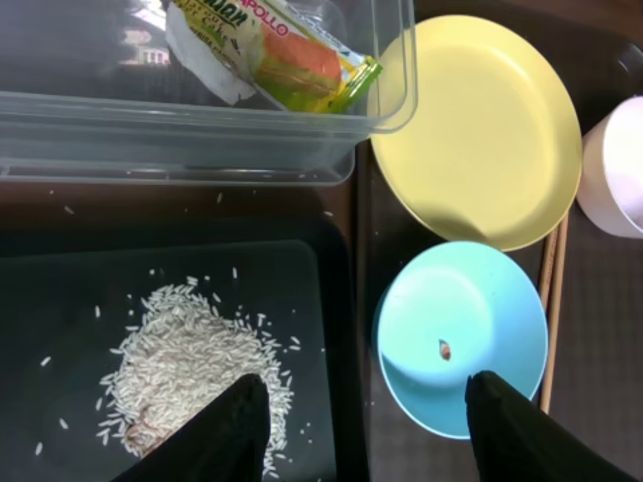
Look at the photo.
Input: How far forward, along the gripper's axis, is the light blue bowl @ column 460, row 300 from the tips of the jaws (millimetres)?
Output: 194
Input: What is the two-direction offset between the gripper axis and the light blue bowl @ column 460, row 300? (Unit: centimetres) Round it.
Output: right: 7; down: 10
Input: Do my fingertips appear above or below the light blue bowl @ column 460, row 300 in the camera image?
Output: below
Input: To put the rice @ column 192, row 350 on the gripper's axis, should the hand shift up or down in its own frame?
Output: down
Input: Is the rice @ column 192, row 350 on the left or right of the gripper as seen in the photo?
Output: left
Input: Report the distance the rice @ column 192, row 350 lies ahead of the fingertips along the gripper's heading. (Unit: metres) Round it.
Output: 0.13
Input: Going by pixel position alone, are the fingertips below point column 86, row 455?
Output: no
